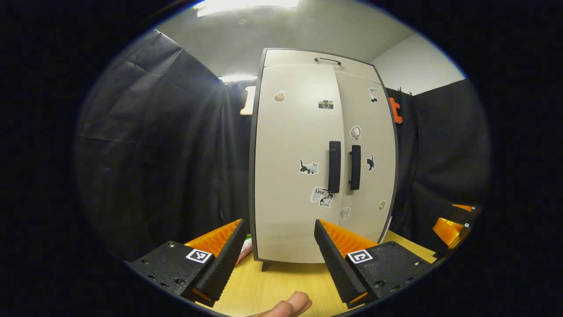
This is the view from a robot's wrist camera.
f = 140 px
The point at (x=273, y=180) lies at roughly 37.1 cm from the camera.
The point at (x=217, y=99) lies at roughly 94.3 cm from the camera.
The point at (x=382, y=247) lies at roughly 6.1 cm from the camera.
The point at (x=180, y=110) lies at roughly 57.0 cm from the camera.
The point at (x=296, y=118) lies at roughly 36.9 cm from the camera.
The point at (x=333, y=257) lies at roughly 7.6 cm from the camera.
